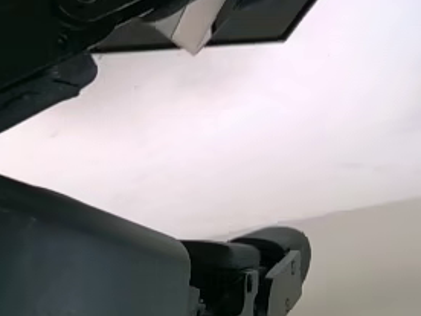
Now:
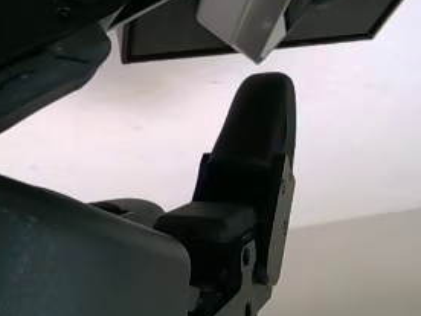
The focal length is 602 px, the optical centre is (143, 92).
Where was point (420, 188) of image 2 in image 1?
[311, 196]
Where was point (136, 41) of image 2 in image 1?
hidden
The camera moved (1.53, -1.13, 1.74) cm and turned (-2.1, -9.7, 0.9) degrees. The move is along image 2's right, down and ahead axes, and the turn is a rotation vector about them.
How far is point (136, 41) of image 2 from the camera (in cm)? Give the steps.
Match in image 1: hidden, so can't triangulate
Depth by eye ≈ 18.0 cm
